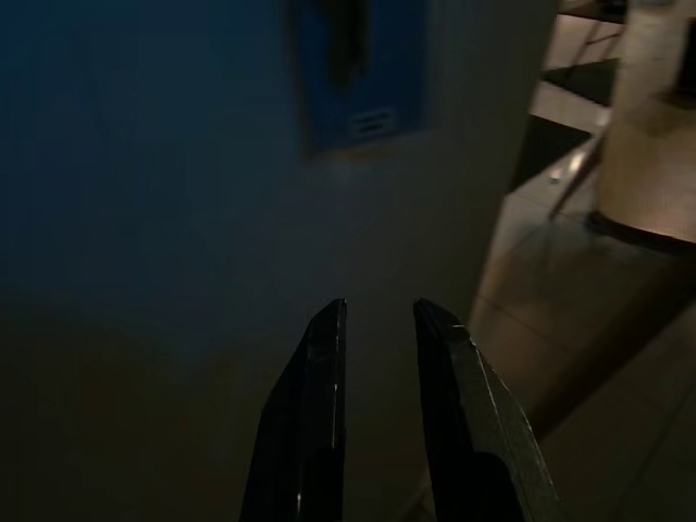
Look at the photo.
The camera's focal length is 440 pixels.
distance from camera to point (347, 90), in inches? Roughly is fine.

About 7 inches from the camera.

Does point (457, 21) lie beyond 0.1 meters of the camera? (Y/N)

Y

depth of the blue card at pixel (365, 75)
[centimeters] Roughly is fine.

About 18 centimeters.

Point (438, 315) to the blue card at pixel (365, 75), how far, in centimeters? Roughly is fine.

Roughly 12 centimeters in a straight line.

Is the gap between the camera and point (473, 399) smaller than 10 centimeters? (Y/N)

Y

